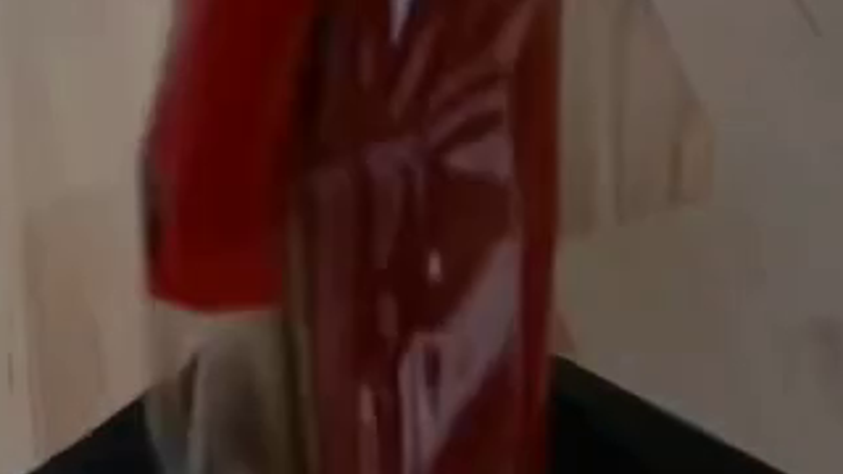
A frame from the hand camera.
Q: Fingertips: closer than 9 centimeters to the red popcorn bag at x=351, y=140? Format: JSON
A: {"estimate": true}
